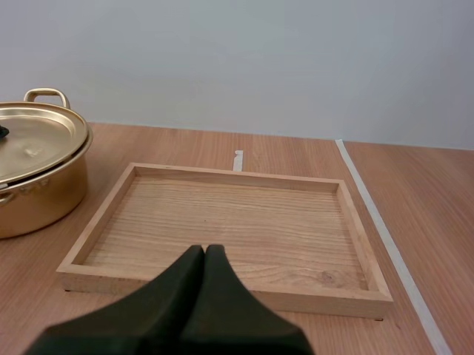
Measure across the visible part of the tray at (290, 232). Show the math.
Real size ≈ 26.0 cm
Opposite edges: (86, 226), (371, 250)
Size in the image = √((371 − 86)² + (250 − 226)²) = 286 px
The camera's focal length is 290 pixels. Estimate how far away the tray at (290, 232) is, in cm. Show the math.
Depth = focal length × real size ÷ size in the image = 290 × 26.0 ÷ 286 = 26.4 cm
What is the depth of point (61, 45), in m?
0.414
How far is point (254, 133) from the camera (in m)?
0.481
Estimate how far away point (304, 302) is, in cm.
22.4
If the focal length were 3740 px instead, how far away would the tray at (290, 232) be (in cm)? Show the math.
Depth = focal length × real size ÷ size in the image = 3740 × 26.0 ÷ 286 = 340.0 cm
